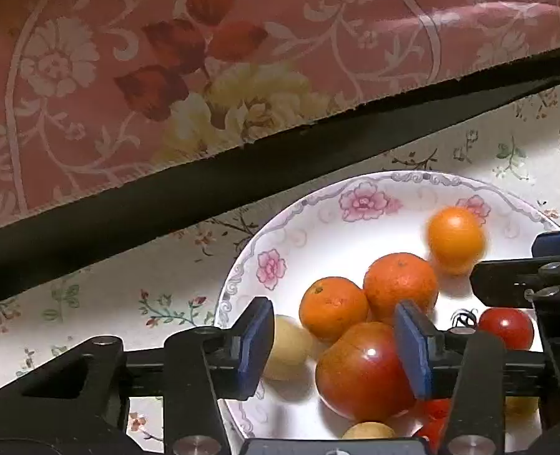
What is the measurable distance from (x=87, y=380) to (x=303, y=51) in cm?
19.8

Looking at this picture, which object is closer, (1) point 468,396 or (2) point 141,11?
(1) point 468,396

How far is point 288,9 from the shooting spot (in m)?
0.221

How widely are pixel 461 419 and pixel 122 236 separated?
24.0 cm

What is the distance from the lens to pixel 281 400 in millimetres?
195

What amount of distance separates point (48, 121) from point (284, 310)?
156 mm

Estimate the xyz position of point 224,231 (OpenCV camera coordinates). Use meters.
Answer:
(-0.032, 0.002, 0.271)

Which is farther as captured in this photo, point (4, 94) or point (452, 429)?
point (4, 94)

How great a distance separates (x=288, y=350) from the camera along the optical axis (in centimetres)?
19.2

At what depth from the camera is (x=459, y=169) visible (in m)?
0.289

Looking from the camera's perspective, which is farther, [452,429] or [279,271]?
[279,271]

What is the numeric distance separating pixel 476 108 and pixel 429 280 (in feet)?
0.463

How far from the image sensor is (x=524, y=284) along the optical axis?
0.148 m

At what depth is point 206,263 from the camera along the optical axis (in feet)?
0.864

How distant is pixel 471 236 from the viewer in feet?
0.706

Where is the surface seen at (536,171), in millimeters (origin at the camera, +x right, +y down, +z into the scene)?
(173, -37, 281)

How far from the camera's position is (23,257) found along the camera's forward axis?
0.257m

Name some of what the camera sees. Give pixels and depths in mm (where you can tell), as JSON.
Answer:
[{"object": "pink floral cover", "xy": [275, 29], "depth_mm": 224}, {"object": "large red tomato", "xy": [367, 370], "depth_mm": 170}, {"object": "orange", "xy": [456, 238], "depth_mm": 215}, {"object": "white floral plate", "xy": [275, 241], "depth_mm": 236}, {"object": "brown kiwi", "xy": [286, 348]}]
